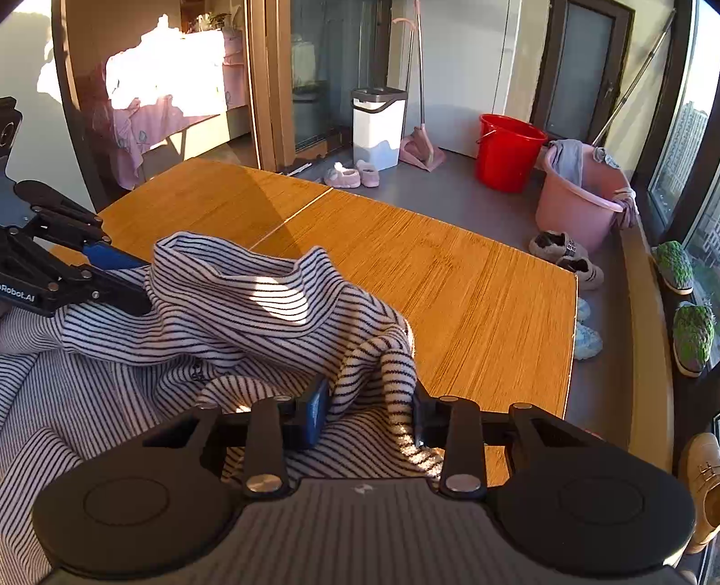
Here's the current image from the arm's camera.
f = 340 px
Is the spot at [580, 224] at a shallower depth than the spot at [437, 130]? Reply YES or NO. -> YES
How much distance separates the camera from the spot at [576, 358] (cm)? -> 80.0
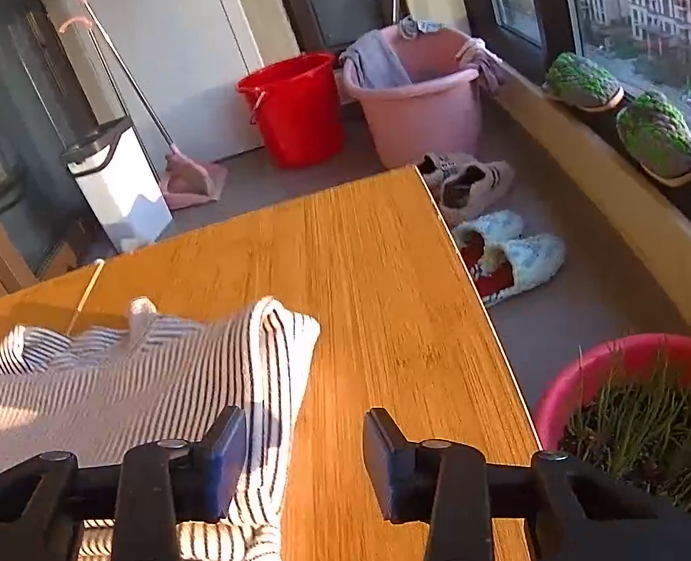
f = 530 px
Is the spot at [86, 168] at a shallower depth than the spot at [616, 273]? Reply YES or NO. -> NO
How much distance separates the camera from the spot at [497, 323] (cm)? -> 97.9
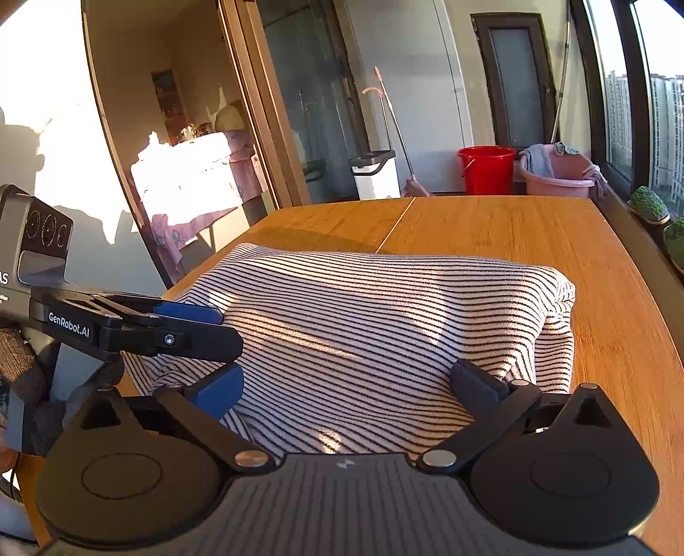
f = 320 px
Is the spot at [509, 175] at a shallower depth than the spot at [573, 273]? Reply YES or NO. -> NO
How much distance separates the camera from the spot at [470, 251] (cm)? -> 29.6
